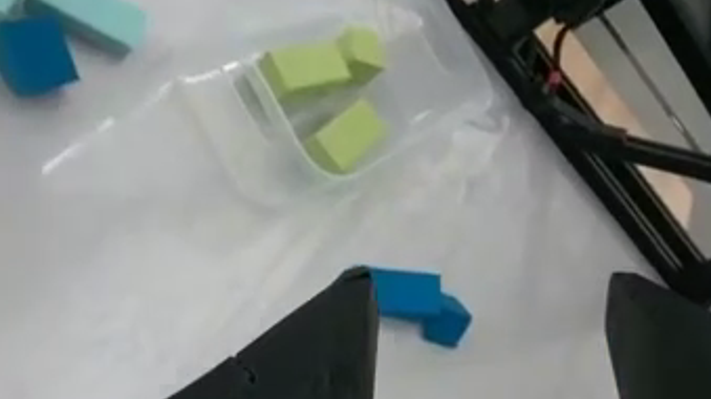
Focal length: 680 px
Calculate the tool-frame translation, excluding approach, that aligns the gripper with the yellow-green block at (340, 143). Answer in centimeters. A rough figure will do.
7 cm to the left, 8 cm down
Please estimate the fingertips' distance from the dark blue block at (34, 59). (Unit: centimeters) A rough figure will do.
around 33 cm
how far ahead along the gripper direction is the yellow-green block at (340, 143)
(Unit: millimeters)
around 337 mm
